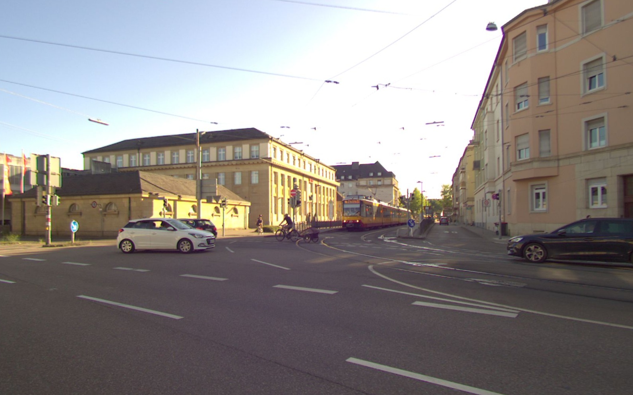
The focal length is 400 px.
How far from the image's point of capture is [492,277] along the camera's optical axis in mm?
9132

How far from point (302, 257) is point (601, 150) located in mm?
19499

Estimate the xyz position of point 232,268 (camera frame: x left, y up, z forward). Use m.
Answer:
(2.35, -1.95, 10.97)

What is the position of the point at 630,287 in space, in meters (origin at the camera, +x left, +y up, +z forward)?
(-6.08, -1.70, 7.92)

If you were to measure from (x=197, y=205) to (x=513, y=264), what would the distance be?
3024cm

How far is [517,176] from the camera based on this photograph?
1104 inches

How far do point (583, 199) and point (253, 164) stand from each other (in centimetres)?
4335

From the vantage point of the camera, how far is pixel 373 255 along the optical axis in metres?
14.6

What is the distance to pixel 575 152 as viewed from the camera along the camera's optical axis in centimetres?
2473

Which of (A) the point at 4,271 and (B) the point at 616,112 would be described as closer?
(A) the point at 4,271

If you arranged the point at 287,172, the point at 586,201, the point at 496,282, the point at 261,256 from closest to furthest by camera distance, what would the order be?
the point at 496,282 < the point at 261,256 < the point at 586,201 < the point at 287,172

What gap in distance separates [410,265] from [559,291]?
166 inches

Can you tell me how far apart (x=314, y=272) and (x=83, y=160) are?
239ft

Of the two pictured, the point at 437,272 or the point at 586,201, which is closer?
the point at 437,272

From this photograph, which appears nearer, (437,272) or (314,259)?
(437,272)

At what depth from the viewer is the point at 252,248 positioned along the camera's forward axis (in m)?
18.3

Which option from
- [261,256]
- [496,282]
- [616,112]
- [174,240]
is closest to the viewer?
[496,282]

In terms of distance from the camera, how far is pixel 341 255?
14.9m

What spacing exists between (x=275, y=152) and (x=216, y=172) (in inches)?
376

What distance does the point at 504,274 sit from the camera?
9793mm

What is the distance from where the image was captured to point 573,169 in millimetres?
24934

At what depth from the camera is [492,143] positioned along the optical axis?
4005cm

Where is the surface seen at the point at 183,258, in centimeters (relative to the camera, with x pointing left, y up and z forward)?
(481, -214, 1407)
